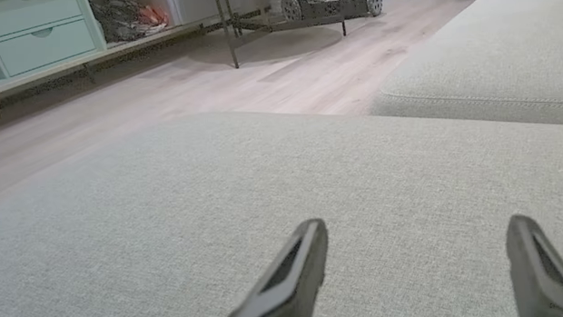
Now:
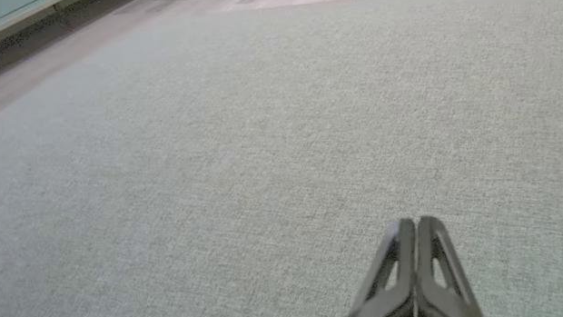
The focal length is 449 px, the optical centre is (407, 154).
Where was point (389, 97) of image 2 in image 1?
[401, 244]
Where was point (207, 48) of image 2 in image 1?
[232, 157]
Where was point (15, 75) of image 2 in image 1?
[32, 127]
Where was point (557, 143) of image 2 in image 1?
out of view
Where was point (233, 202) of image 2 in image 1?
out of view
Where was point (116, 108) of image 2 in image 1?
[139, 213]
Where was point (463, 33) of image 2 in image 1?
[475, 180]
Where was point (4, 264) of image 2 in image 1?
out of view
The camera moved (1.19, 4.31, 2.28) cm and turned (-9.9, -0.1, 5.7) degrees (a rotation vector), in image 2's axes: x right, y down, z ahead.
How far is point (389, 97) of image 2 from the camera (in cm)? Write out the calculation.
In image 1: (401, 244)
Lens distortion: small
With the camera's turn undone = (401, 244) rotated by (9.9, 0.1, -5.7) degrees = (407, 165)
Shift in y = 165 − 97 = 68 px
Pixels from centre = 165 − 154 = 11 px
Depth = (focal length × move down − pixels from centre × move ahead) ÷ shift = (449 × 4.31 − 11 × 2.28) ÷ 68 = (1935.19 − 25.08) ÷ 68 = 1910.11 ÷ 68 = 28.1 cm
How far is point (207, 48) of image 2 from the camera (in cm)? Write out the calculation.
In image 1: (232, 157)
Lens distortion: small
With the camera's turn undone = (232, 157) rotated by (9.9, 0.1, -5.7) degrees = (228, 97)
Shift in y = 97 − 48 = 49 px
Pixels from centre = 97 − 154 = -57 px
Depth = (focal length × move down − pixels from centre × move ahead) ÷ shift = (449 × 4.31 − (-57) × 2.28) ÷ 49 = (1935.19 − (-129.96)) ÷ 49 = 2065.15 ÷ 49 = 42.1 cm
